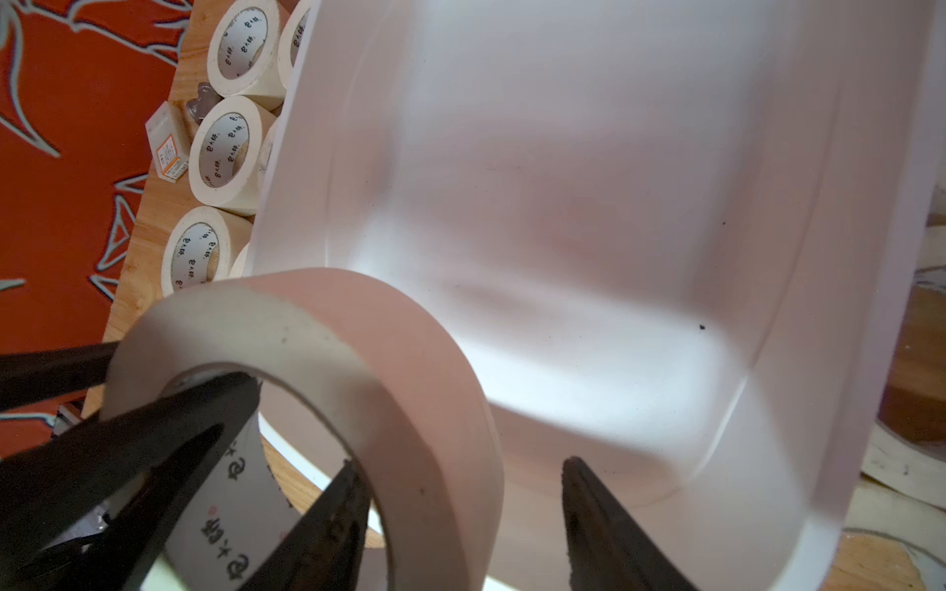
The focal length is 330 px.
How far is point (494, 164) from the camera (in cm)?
27.2
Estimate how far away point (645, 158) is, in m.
0.229
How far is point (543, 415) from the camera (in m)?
0.231
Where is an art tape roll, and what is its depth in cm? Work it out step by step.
Pixel: (238, 121)
Endpoints: (218, 207), (240, 96)
Apparent size = √((240 - 218)² + (207 - 96)²) = 113 px
Real size ≈ 11.6 cm
Depth = focal length · real size / apparent size = 330 · 11.6 / 113 = 33.9 cm
